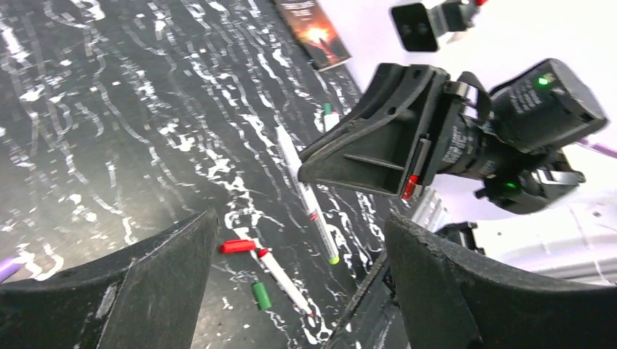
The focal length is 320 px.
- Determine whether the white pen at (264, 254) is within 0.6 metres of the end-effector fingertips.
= yes
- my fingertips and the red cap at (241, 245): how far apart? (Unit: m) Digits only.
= 0.246
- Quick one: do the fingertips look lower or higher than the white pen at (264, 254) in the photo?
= higher
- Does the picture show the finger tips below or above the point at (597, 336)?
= above
